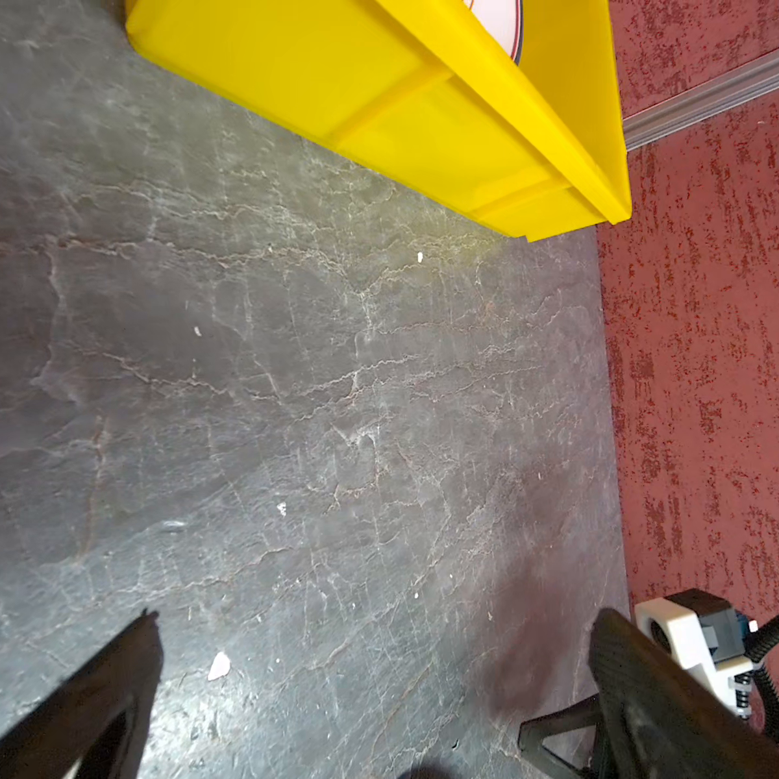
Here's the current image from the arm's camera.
Prompt: Specify the displacement of the fingertips to the yellow plastic bin at <387, 79>, resolved along the gripper's left-right, up-down and forward-back axes. A rough figure will do.
Response: Right by 5 millimetres, then up by 112 millimetres, then forward by 153 millimetres

